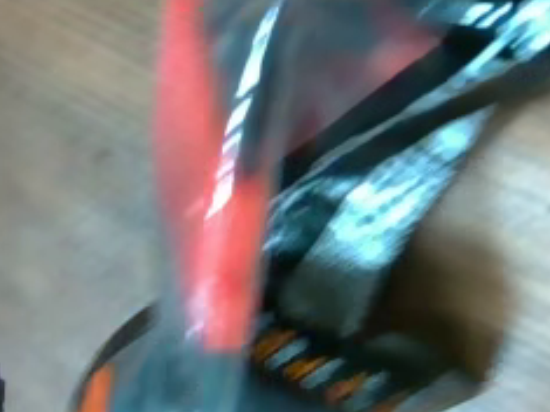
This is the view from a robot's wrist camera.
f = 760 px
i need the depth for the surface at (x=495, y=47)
The surface at (x=495, y=47) lies at roughly 8.1 cm from the camera.
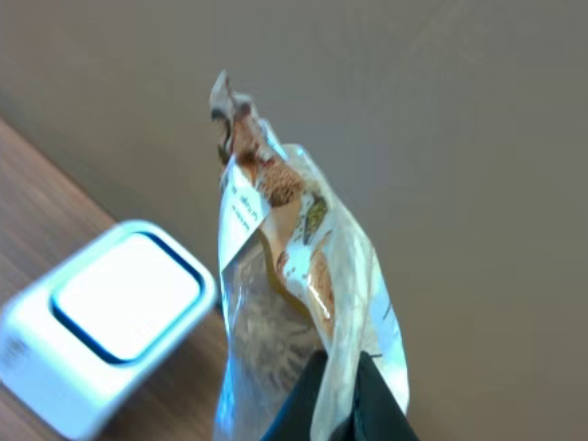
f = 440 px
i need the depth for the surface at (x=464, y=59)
The surface at (x=464, y=59) lies at roughly 26.8 cm from the camera.
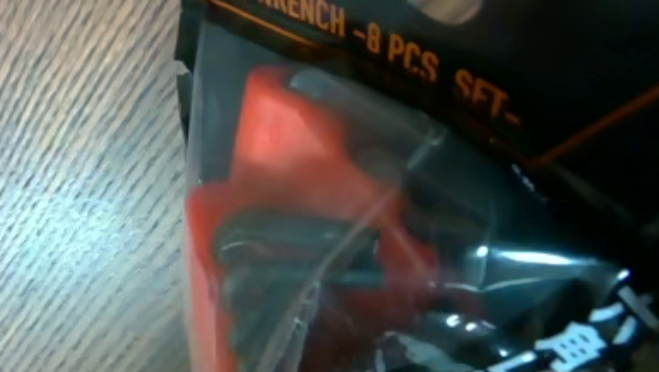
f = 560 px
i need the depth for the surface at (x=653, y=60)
The surface at (x=653, y=60) lies at roughly 8.5 cm from the camera.
